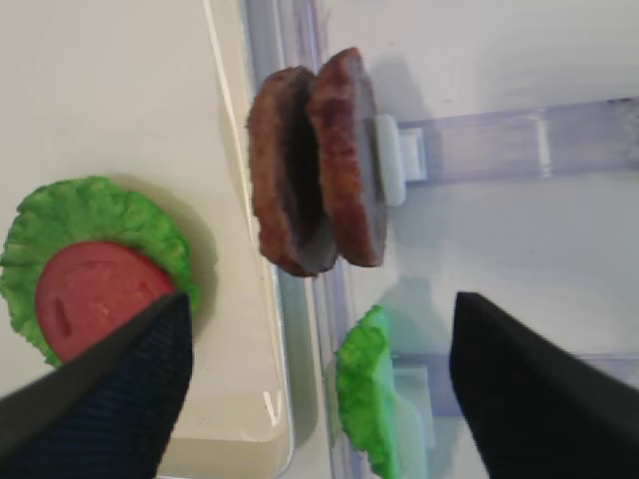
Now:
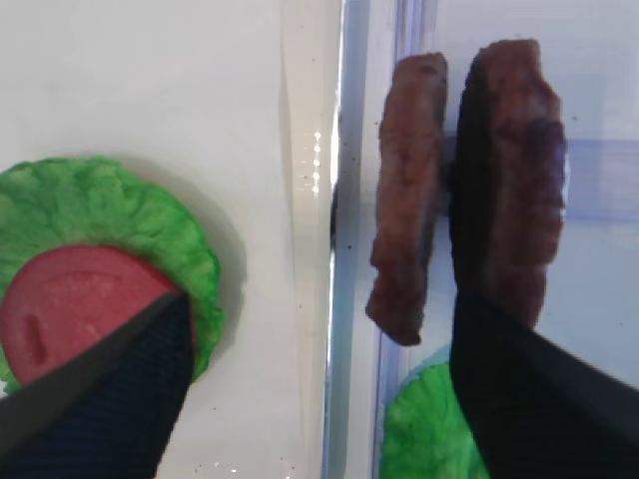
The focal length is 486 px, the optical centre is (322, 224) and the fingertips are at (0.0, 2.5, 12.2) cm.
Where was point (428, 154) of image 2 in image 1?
[270, 132]
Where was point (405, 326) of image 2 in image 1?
[285, 257]
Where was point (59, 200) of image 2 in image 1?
[69, 211]
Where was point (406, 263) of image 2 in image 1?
[271, 210]
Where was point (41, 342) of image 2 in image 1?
[66, 320]
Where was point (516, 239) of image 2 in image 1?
[332, 182]
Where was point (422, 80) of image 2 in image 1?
[272, 85]
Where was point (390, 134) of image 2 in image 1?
[250, 123]
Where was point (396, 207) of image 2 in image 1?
[257, 170]
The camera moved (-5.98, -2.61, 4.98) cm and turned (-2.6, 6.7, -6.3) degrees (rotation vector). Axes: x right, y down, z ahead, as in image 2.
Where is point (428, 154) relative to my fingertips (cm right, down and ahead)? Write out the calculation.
Same point in image 1: (270, 132)
Lens distortion: small
Without the rotation = (270, 132) rotated by (2.6, -6.7, 6.3) degrees = (223, 99)
Disparity in x = 223 - 428 = -205 px
Pixels from centre = 223 - 322 = -99 px
Depth = (focal length × move right - pixels from centre × move ahead) / disparity = (486 × (-5.98) - (-99) × 4.98) / (-205) = (-2906.28 - (-493.02)) / (-205) = -2413.26 / (-205) = 11.8 cm
Right of the camera = (x - centre x) × depth / focal length = (428 - 322) × 11.8 / 486 = 2.6 cm
Down from the camera = (y - centre y) × depth / focal length = (154 - 224) × 11.8 / 486 = -1.7 cm
Offset = (right, down, depth) - fingertips = (2.6, -1.7, 11.8) - (0.0, 2.5, 12.2) = (2.6, -4.2, -0.4) cm
If I closed now, would that point be between the fingertips? no
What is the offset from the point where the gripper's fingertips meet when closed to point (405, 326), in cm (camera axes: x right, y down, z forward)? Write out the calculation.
Same point in image 1: (285, 257)
Lens distortion: small
Without the rotation = (285, 257) rotated by (2.6, -6.7, 6.3) degrees = (225, 228)
Disparity in x = 225 - 405 = -180 px
Pixels from centre = 225 - 322 = -97 px
Depth = (focal length × move right - pixels from centre × move ahead) / disparity = (486 × (-5.98) - (-97) × 4.98) / (-180) = (-2906.28 - (-483.06)) / (-180) = -2423.22 / (-180) = 13.5 cm
Right of the camera = (x - centre x) × depth / focal length = (405 - 322) × 13.5 / 486 = 2.3 cm
Down from the camera = (y - centre y) × depth / focal length = (326 - 224) × 13.5 / 486 = 2.8 cm
Offset = (right, down, depth) - fingertips = (2.3, 2.8, 13.5) - (0.0, 2.5, 12.2) = (2.3, 0.3, 1.3) cm
If I closed now, would that point be between the fingertips? maybe
